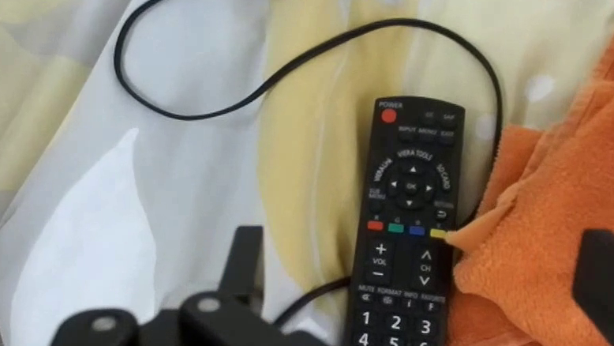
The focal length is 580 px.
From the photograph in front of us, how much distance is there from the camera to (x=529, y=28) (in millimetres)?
348

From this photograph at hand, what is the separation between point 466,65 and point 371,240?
0.405 ft

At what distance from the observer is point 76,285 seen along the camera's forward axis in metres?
0.307

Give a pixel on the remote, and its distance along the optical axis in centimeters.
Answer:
[406,217], 29.5 centimeters

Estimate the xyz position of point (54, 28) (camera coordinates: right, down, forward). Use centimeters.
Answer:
(-15.4, -8.8, 35.6)

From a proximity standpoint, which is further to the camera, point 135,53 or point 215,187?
point 135,53

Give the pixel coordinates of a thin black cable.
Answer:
(384, 24)

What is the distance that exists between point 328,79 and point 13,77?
0.624ft

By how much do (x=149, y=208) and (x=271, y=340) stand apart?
0.237m

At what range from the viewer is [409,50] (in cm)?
34.6

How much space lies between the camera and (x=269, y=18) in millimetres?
347

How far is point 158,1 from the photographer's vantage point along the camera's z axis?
1.154ft

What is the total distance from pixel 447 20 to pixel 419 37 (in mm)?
20

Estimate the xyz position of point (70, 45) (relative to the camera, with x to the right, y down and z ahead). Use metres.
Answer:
(-0.143, -0.077, 0.352)

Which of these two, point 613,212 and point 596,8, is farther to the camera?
point 596,8

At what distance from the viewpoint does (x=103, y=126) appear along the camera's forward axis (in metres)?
0.330

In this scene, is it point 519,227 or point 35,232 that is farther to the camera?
point 35,232

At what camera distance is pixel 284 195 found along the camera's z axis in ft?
0.980

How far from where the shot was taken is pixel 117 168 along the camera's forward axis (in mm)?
324
